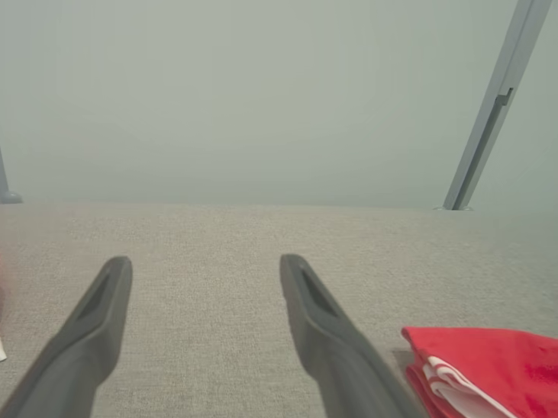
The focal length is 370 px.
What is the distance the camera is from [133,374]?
21.9 cm

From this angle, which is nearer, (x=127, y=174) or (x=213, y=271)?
(x=213, y=271)

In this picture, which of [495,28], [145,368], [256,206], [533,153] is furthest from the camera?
[533,153]

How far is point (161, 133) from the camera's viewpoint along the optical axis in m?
0.733

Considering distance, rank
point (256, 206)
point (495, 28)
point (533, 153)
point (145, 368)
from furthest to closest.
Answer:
point (533, 153) > point (495, 28) > point (256, 206) > point (145, 368)

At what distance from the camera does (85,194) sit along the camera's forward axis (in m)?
0.752

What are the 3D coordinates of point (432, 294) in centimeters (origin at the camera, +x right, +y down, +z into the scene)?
(13.2, 7.5, 34.9)

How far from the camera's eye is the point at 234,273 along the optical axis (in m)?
0.332

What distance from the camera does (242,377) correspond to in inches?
9.19

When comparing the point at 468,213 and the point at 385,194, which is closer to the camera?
the point at 468,213

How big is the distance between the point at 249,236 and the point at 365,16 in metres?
0.524

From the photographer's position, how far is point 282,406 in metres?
0.221

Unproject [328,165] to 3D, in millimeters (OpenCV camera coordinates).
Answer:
(102, -90, 839)

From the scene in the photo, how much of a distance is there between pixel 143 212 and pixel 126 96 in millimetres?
360

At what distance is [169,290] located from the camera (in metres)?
0.296

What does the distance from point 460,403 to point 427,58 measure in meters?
0.707

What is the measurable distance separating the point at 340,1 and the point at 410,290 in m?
0.562

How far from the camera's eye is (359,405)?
0.211ft

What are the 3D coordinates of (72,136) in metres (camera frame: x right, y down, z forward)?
(-0.405, -0.145, 0.698)

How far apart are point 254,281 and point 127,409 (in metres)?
0.152

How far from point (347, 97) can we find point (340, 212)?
14.45 inches

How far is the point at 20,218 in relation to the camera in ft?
1.271

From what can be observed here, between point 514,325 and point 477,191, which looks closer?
point 514,325
